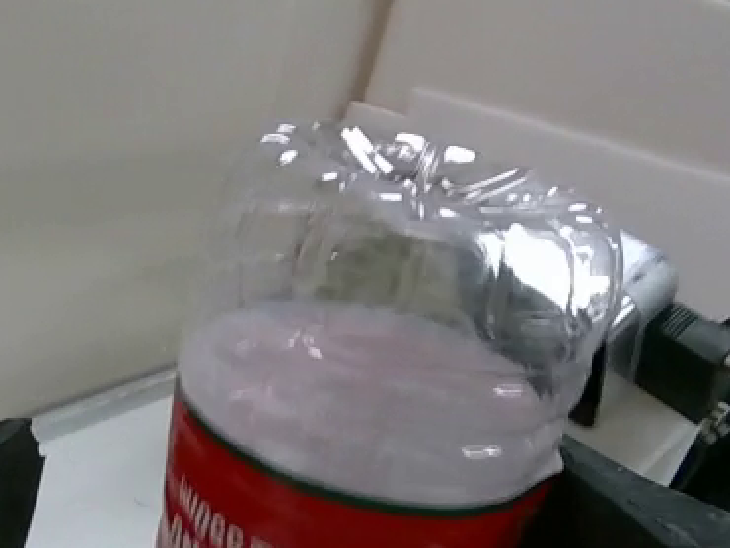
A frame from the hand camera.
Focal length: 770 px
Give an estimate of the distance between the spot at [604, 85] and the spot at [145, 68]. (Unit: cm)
Approximately 45.1cm.
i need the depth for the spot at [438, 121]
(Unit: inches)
It's about 35.7in away.
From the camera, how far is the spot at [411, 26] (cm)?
Close to 91.5cm.
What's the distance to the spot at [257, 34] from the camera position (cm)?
Estimated at 78.8cm.
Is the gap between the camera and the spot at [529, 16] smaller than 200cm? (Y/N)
Y
